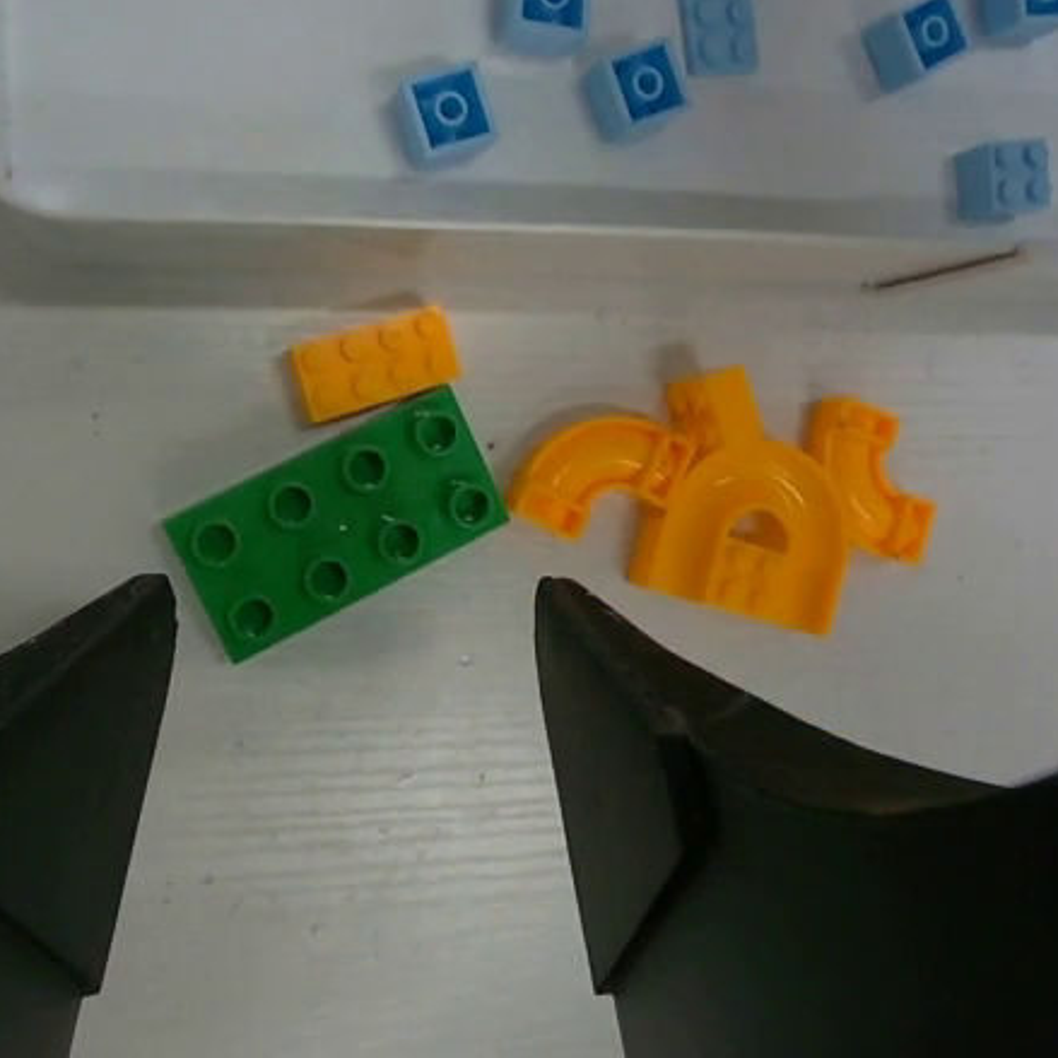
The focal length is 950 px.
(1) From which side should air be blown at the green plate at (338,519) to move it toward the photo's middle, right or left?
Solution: left
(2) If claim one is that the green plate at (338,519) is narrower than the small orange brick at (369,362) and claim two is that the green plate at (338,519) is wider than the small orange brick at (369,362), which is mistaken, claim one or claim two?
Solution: claim one
